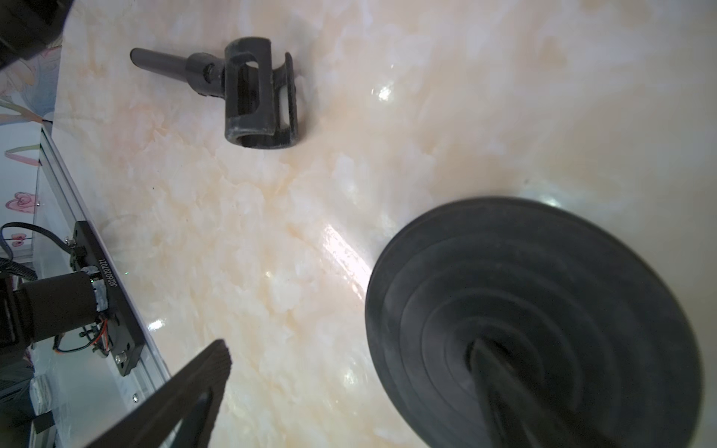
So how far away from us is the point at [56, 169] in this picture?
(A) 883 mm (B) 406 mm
B
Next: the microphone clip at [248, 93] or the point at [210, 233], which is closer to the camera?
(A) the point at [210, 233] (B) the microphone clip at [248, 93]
B
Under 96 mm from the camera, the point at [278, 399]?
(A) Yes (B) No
B
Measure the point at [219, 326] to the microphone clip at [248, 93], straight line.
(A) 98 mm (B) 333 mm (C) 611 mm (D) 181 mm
D
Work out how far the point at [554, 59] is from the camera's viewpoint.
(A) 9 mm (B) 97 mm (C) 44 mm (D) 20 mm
B
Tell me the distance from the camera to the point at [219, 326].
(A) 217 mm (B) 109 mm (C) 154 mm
A
